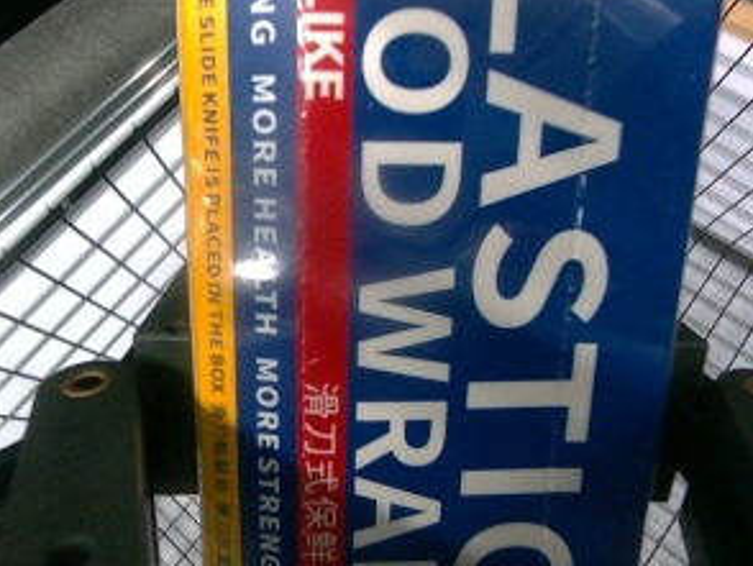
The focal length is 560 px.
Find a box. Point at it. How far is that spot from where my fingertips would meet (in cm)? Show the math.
Where the fingertips would meet: at (378, 290), depth ~ 11.2 cm
Box: at (457, 247), depth ~ 5.1 cm
Forward = object depth - fingertip depth = 5.1 - 11.2 = -6.1 cm
Right of the fingertips ~ 0.2 cm
Down from the fingertips ~ -0.8 cm
Straight-line distance = sqrt(forward**2 + right**2 + down**2) = sqrt((-6.1)**2 + 0.2**2 + (-0.8)**2) = 6.2 cm
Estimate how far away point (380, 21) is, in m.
0.047
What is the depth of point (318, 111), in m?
0.048
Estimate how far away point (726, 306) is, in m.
0.246
